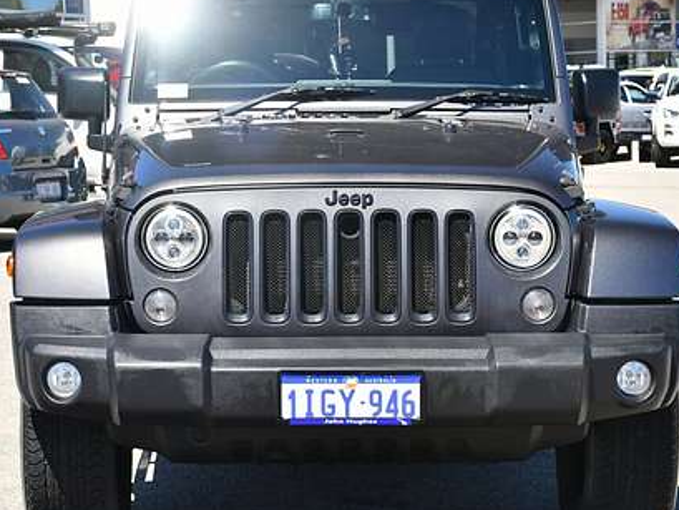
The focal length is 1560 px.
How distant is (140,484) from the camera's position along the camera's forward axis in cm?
575

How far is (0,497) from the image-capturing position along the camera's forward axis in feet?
18.3

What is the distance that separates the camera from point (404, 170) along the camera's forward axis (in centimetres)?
439

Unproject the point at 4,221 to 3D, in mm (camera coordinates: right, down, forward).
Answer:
(-2869, -284, 13332)

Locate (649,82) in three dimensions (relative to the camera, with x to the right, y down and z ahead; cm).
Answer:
(774, -430, 3872)

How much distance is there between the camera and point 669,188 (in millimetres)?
21452

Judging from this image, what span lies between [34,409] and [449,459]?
3.99 feet

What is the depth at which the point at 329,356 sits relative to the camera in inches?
164

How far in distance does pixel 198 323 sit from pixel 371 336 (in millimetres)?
486

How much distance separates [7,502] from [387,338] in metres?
1.91

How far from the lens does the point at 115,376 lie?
4.15 m

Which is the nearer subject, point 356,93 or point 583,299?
point 583,299

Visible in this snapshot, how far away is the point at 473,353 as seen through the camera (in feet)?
13.6

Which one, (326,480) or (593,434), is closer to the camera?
(593,434)

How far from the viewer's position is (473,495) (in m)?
5.60

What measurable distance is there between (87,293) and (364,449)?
2.95 feet

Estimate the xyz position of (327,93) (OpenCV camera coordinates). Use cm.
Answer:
(-4, -58, 559)

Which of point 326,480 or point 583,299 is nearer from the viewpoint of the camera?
point 583,299

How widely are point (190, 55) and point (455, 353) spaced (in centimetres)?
213

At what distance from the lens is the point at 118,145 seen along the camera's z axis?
546 cm

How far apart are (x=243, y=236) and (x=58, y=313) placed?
0.55m
